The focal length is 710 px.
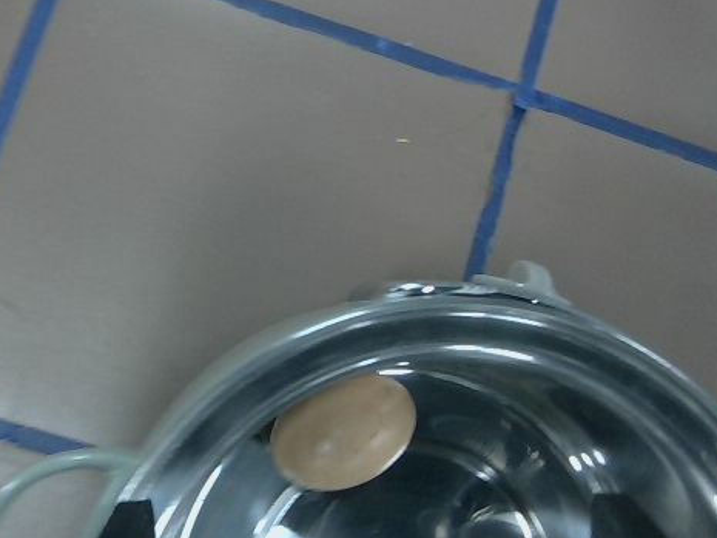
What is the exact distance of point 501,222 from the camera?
1.312 ft

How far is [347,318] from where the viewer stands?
261mm

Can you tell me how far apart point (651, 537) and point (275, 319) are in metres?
0.269

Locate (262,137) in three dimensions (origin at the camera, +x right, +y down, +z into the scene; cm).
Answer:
(-5.2, -7.2, 38.7)

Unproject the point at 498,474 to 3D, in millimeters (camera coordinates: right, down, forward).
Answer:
(66, 97, 343)

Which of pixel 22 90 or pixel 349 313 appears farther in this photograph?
pixel 22 90

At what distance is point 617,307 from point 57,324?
302mm

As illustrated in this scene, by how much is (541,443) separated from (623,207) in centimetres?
15.2

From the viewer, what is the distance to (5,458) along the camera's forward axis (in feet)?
1.166

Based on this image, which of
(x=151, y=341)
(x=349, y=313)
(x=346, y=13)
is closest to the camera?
(x=349, y=313)

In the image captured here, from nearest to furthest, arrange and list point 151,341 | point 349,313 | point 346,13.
point 349,313 < point 151,341 < point 346,13

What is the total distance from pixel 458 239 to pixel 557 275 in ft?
0.191

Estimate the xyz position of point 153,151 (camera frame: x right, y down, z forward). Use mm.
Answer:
(-111, -63, 379)

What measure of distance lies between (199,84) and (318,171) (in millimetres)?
81

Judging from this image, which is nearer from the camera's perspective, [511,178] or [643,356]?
[643,356]

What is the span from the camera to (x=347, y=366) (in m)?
0.265

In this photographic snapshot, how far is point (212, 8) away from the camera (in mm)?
389

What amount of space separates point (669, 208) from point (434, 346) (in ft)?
0.700

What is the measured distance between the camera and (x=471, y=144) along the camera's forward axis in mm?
401

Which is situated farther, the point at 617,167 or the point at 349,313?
the point at 617,167

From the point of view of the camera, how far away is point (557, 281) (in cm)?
40.1

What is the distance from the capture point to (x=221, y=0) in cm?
39.0

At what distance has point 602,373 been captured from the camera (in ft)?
0.929
